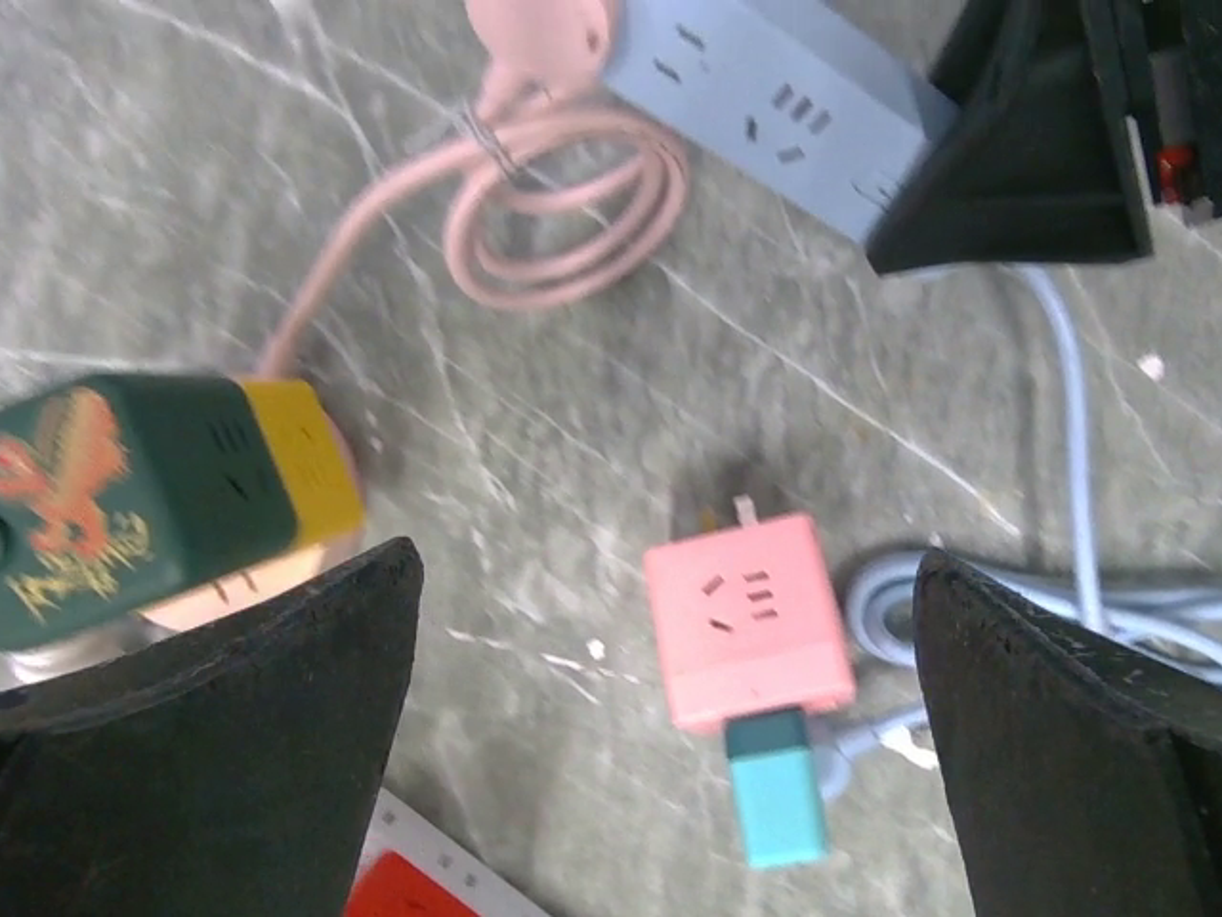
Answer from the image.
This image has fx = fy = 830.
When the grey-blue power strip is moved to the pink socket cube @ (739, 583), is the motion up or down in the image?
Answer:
down
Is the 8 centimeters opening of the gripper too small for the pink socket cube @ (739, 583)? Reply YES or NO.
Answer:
NO
